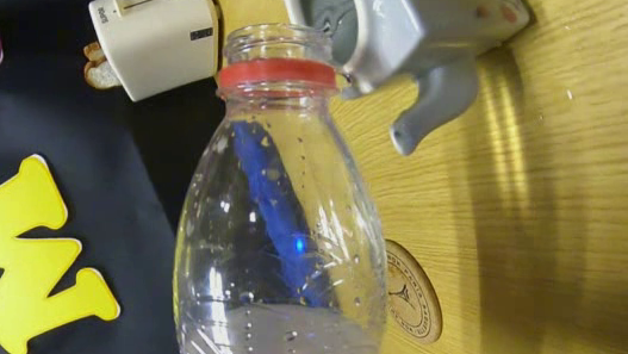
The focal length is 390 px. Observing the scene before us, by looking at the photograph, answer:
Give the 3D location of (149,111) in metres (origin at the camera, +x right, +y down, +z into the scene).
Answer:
(-0.250, -0.126, 0.550)

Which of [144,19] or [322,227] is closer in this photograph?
[322,227]

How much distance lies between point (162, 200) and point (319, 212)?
0.508 metres

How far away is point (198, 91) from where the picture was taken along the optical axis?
1.915 ft

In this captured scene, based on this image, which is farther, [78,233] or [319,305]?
[78,233]

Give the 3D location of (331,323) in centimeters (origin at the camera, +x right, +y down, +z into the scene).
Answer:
(0.5, 3.9, 8.4)

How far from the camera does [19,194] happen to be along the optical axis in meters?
0.476

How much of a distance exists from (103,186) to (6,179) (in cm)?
17.9

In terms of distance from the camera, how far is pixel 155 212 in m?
0.538

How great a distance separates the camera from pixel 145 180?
0.537 metres

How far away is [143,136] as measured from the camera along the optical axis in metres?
0.543

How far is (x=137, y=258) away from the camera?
20.73 inches

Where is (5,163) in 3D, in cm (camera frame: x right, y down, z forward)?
(-49.1, -5.8, 47.2)

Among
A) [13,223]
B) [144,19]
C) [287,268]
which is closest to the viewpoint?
[287,268]

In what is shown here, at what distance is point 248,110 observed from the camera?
0.095 meters

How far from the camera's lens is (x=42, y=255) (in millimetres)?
483

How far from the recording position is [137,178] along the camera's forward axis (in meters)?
0.534

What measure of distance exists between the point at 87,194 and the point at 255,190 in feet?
1.765

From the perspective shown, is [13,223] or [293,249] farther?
[13,223]

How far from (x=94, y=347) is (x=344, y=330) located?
0.636 m

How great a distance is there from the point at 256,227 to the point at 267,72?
44 millimetres

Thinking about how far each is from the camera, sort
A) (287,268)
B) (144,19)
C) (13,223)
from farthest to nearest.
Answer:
1. (13,223)
2. (144,19)
3. (287,268)

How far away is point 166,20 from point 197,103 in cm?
22.0
